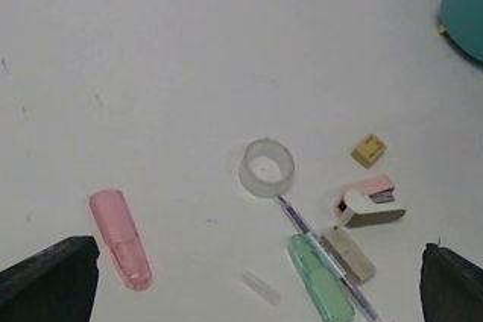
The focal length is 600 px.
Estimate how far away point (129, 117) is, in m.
0.535
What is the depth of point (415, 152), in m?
0.629
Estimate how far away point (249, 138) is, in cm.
56.6
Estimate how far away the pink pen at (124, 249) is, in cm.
48.3
